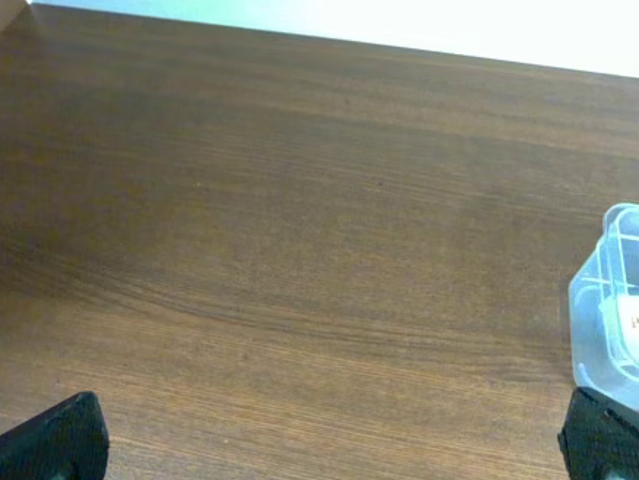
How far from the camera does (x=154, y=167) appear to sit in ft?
1.656

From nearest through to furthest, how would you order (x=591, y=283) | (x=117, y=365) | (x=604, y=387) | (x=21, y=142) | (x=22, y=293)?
1. (x=604, y=387)
2. (x=591, y=283)
3. (x=117, y=365)
4. (x=22, y=293)
5. (x=21, y=142)

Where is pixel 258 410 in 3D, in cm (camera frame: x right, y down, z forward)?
(-4.7, 13.2, 36.6)

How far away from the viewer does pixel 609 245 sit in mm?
334

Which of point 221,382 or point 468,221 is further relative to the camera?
point 468,221

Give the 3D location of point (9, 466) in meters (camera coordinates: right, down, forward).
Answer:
(-0.045, 0.033, 0.070)

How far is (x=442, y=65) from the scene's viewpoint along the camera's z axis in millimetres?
595

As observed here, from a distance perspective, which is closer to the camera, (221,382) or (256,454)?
(256,454)

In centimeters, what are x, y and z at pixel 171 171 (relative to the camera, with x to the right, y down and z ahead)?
(-15.2, -7.0, 50.0)

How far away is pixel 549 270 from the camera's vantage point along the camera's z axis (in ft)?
1.414

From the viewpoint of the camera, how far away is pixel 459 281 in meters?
0.425

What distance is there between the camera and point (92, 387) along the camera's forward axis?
1.238 feet

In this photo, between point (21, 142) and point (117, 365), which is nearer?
point (117, 365)

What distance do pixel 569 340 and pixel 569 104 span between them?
0.307m

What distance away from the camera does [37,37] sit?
632mm

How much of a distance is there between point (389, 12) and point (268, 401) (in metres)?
0.484

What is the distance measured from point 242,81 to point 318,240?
25.0 centimetres

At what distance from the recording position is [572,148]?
51.5cm

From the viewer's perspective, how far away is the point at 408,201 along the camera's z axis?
0.477 m

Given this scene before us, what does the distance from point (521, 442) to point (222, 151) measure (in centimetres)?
39.4

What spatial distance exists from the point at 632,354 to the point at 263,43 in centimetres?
54.0

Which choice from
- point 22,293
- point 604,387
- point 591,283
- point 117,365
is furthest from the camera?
point 22,293

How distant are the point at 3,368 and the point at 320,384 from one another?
255 millimetres
